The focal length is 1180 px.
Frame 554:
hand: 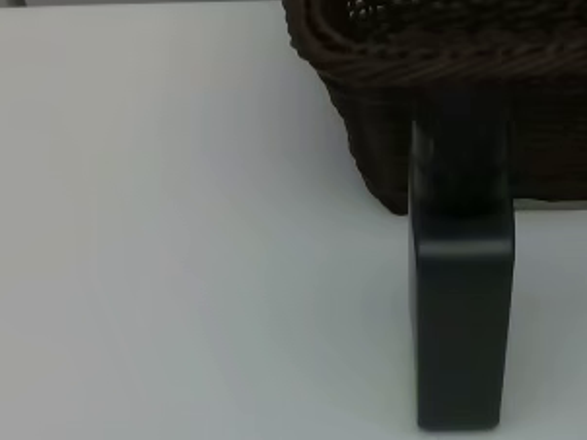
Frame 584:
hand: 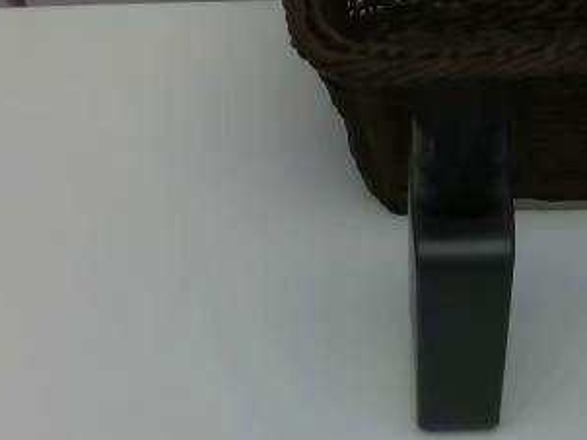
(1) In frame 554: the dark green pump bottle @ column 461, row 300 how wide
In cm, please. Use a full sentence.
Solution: The physical width of the dark green pump bottle @ column 461, row 300 comes out to 3.4 cm.
